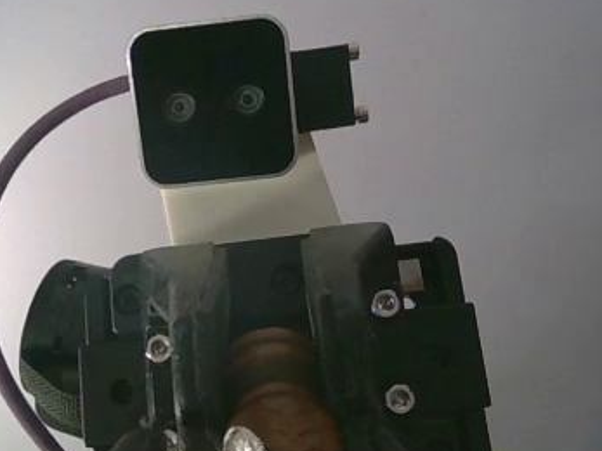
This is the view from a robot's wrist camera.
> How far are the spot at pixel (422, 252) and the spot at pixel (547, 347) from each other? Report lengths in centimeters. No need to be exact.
Around 53cm
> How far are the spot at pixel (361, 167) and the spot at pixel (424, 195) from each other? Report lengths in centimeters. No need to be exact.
Around 6cm
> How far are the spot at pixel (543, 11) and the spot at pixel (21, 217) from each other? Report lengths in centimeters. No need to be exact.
Around 54cm
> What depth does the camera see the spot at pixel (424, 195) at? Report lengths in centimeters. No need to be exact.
Around 66cm
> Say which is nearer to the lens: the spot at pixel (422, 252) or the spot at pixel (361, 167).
The spot at pixel (422, 252)
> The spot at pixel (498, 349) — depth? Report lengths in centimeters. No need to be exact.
Around 67cm
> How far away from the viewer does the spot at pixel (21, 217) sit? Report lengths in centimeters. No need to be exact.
Around 67cm
